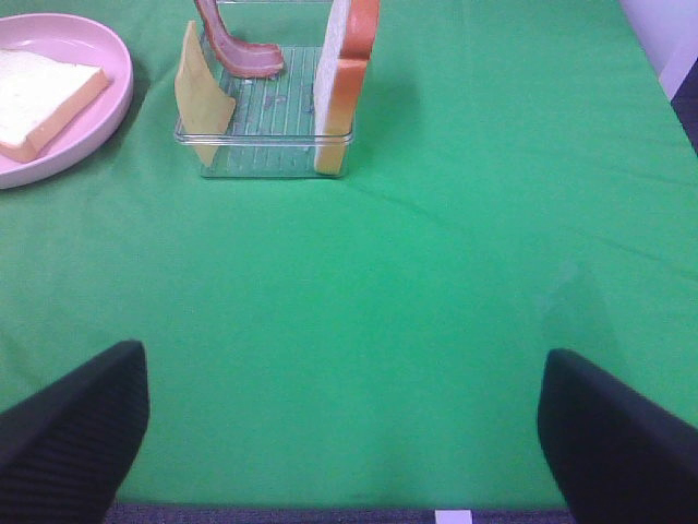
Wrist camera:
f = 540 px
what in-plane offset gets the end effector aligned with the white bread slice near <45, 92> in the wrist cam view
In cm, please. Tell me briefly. Slide 24.3 centimetres to the left and 2.6 centimetres up.
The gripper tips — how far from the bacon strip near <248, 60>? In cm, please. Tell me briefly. About 44.4 centimetres straight-line.
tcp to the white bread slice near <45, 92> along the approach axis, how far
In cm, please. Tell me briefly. Still 37.3 centimetres.
